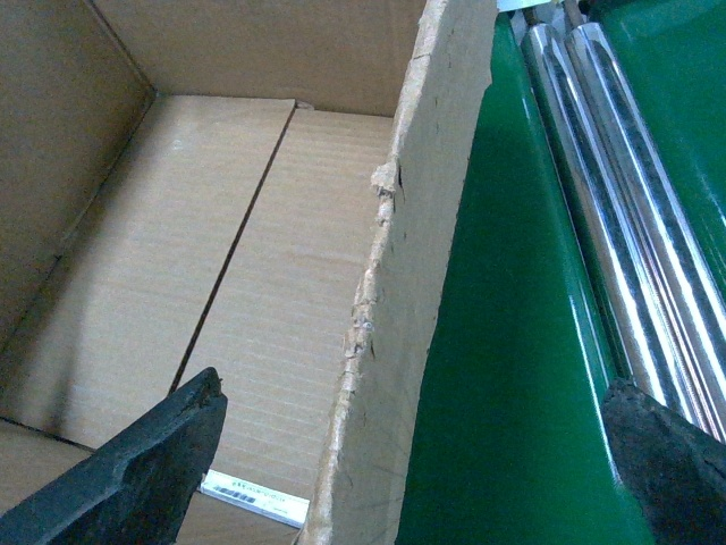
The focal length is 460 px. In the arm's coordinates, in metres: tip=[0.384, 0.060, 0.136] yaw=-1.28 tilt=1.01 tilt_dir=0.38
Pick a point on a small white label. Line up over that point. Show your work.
Small white label: pixel (255, 496)
Going straight down, the gripper lands at: (431, 465)
Gap right in the picture: about -0.098 m
Gap up in the picture: about -0.018 m
Picture right, in the arm's axes = (cos(yaw), sin(yaw)) = (cos(-1.28), sin(-1.28)) = (0.287, -0.958)
Picture up, in the arm's axes = (-sin(yaw), cos(yaw)) = (0.958, 0.287)
Move = gap right * picture right + gap up * picture up = -0.098 * (0.287, -0.958) + (-0.018) * (0.958, 0.287) = (-0.045, 0.089) m
New position = tip + move = (0.384, 0.060) + (-0.045, 0.089) = (0.339, 0.149) m
Length of the move = sqrt((-0.045)^2 + 0.089^2) = 0.100 m
Lined up before moving (within 0.02 m)? 0.100 >= 0.02, so no
